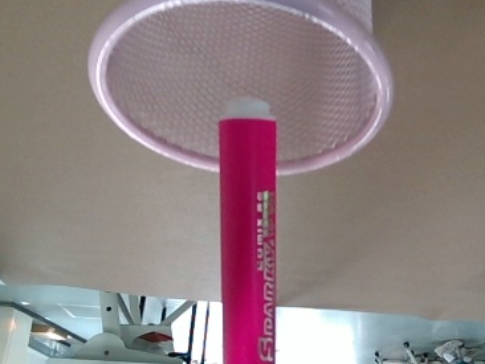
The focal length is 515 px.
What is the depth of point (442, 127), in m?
0.328
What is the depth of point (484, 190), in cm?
40.1
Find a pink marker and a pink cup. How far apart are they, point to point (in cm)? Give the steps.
Pink marker: pixel (248, 264), depth ≈ 13.3 cm
Pink cup: pixel (121, 25), depth ≈ 12.6 cm
Difference in the image plane ≈ 6.7 cm
Depth difference = 13.3 - 12.6 = 0.7 cm
Straight-line distance = √(difference in the image plane² + depth difference²) = √(6.7² + 0.7²) = 6.7 cm
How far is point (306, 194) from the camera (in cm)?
42.2
